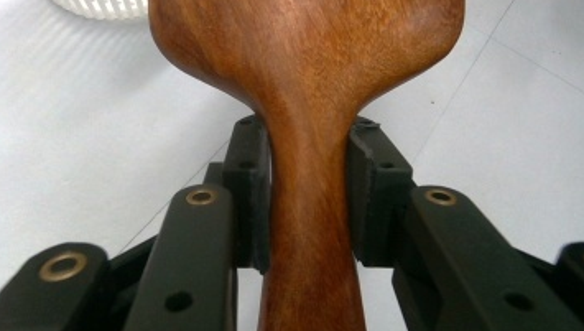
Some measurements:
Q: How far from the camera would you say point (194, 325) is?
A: 4.5 centimeters
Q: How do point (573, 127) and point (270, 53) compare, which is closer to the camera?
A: point (270, 53)
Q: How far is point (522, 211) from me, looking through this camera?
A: 21.3 centimeters
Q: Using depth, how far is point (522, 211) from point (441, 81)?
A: 9.8 centimeters
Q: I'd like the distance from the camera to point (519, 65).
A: 27.0 centimeters
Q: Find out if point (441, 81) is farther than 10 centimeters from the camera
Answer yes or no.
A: yes
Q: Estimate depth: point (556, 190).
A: 22.4 centimeters
